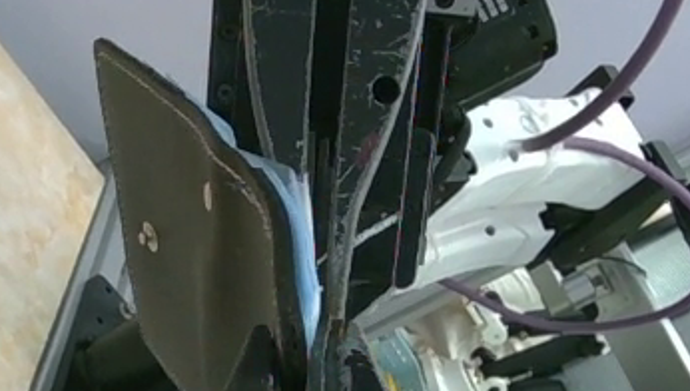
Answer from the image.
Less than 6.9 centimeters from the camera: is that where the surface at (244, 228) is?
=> no
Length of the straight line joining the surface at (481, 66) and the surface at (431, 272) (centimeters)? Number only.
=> 24.3
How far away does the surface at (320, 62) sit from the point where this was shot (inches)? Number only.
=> 9.6
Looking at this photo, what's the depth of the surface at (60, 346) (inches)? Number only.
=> 22.1
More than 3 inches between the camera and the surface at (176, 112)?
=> yes
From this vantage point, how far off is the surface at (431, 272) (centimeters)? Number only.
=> 56.2
